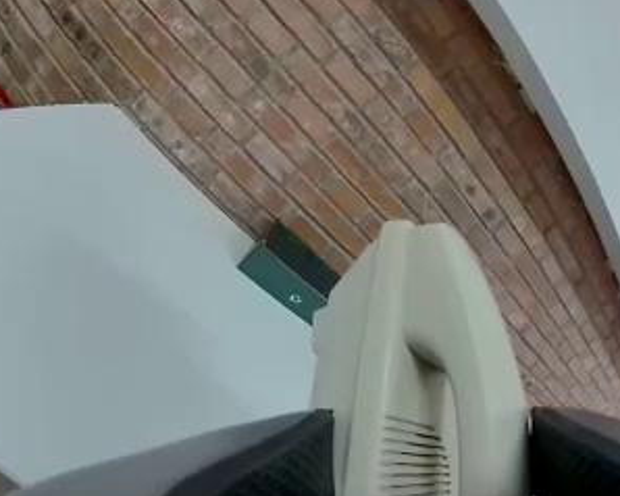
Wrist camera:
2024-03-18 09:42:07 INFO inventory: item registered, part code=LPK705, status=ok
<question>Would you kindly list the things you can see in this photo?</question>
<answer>There is a brick wall, a white surface, a dark green box, a pale plastic object with a handle and slots, a curved white surface, a bit of something red, and parts of a gripper.</answer>
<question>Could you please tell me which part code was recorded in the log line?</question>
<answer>LPK705</answer>
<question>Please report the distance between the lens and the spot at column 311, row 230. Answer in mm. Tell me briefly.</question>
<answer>Depth: 749 mm.</answer>
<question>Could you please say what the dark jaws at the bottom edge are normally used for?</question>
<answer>They are normally used for gripping and holding objects.</answer>
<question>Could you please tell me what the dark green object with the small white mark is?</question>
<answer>A small box</answer>
